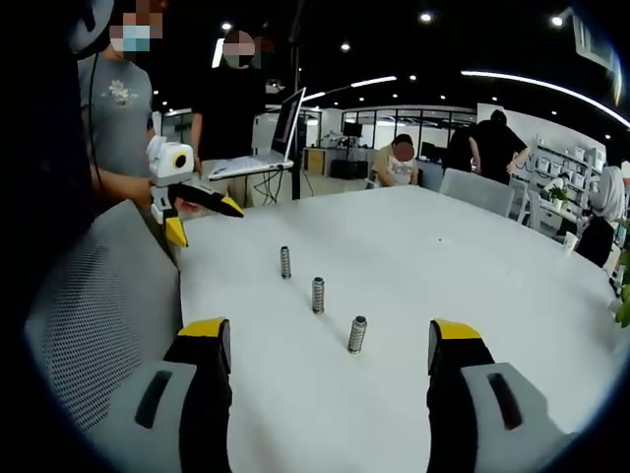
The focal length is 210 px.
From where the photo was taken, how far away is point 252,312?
0.27 meters

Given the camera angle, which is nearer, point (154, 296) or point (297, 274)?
point (154, 296)

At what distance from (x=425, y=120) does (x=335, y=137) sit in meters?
2.57

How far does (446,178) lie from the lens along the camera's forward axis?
1055 mm

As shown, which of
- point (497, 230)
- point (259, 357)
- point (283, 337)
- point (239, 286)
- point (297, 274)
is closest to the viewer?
point (259, 357)

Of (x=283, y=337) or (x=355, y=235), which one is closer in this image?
(x=283, y=337)

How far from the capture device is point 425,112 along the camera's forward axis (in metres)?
4.50

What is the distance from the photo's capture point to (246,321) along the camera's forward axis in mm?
256

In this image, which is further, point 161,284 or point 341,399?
point 161,284

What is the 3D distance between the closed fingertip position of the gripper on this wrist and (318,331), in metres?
0.14

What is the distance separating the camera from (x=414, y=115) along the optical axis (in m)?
4.65

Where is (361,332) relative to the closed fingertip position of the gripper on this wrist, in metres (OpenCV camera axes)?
(0.037, 0.046, 0.080)

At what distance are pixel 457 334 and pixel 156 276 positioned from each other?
38.3 centimetres

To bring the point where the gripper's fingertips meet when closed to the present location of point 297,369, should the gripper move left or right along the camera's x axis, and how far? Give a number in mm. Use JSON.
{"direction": "left", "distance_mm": 33}

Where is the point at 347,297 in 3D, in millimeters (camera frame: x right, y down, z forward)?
(38, 100, 316)

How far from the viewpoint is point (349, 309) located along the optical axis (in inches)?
11.36

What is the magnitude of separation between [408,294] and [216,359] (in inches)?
12.36

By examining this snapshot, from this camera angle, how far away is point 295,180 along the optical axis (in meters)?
0.84

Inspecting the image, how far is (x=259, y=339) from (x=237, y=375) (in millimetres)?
61

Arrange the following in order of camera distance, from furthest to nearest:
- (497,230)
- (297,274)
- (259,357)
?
(497,230) > (297,274) > (259,357)

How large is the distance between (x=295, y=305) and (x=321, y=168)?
16.587 ft

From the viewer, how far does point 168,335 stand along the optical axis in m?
0.21

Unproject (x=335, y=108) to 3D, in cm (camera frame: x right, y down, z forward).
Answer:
(32.4, -353.0, 518.5)

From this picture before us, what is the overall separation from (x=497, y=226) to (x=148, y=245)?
109.0 cm

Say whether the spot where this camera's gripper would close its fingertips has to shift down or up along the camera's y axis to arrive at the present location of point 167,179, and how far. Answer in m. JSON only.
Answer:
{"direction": "up", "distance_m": 0.142}

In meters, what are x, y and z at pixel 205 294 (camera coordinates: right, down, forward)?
(-0.197, 0.101, 0.296)

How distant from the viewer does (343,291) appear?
328 mm
